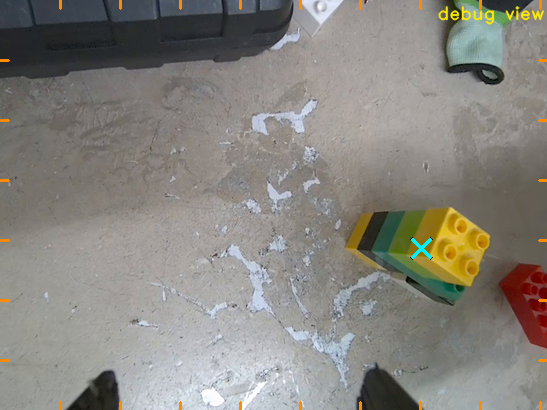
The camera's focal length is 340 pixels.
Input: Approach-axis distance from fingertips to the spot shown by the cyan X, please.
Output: 101mm
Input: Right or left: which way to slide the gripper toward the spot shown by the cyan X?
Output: right
